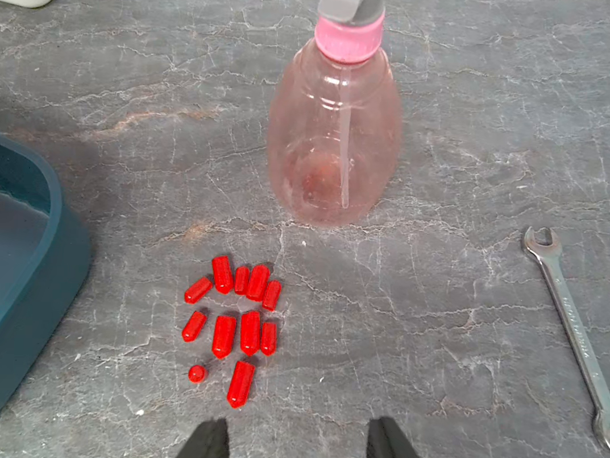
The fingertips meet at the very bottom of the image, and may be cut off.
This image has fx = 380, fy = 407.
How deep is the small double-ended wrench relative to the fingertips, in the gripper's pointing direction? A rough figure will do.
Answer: around 13 cm
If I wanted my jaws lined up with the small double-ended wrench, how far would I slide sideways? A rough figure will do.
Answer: 18 cm right
